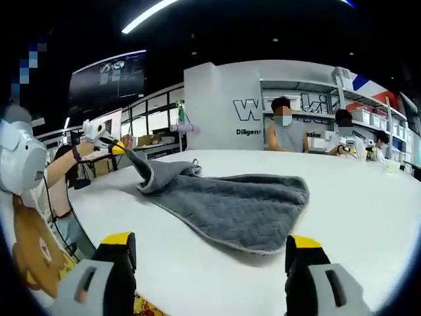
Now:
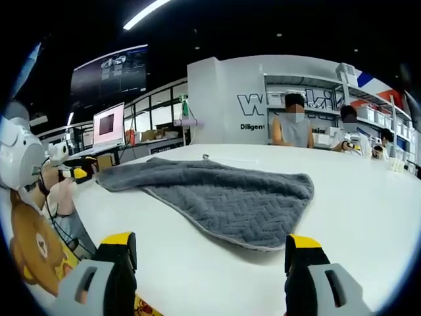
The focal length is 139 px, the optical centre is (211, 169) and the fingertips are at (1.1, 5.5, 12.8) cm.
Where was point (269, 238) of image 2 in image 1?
[266, 242]
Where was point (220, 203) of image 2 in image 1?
[218, 209]
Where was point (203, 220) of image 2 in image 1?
[203, 226]
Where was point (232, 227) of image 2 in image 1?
[231, 232]
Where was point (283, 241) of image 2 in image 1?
[281, 244]
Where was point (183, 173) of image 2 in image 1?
[182, 179]
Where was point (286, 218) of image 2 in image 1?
[282, 223]
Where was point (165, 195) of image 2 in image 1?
[165, 201]
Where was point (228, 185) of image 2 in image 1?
[226, 191]
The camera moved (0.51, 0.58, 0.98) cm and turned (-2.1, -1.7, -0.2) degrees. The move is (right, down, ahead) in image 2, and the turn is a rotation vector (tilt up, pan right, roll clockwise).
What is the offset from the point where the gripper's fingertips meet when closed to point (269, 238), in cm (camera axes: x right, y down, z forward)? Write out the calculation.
In image 1: (266, 242)
Lens distortion: too large to triangulate
Estimated depth ≈ 15.8 cm
Right of the camera ≈ 7.8 cm
Down from the camera ≈ 9.2 cm
From the fingertips = (right, down, depth) - fingertips = (7.8, 9.2, 15.8) - (1.1, 5.5, 12.8) = (6.7, 3.7, 3.0) cm
Between the fingers? no
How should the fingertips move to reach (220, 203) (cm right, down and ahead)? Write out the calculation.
In image 1: (218, 209)
Lens distortion: small
Corrected for the turn = (218, 209) rotated by (2.1, 1.7, 0.2) degrees = (222, 204)
Parallax in x = 222 - 220 = 2 px, too small to triangulate
Estimated depth ≈ 26.2 cm
Right of the camera = (x - centre x) · depth / focal length = (220 - 211) · 26.2 / 139 = 1.7 cm
Down from the camera = (y - centre y) · depth / focal length = (203 - 169) · 26.2 / 139 = 6.4 cm
From the fingertips = (right, down, depth) - fingertips = (1.7, 6.4, 26.2) - (1.1, 5.5, 12.8) = (0.6, 0.9, 13.4) cm
Between the fingers? no
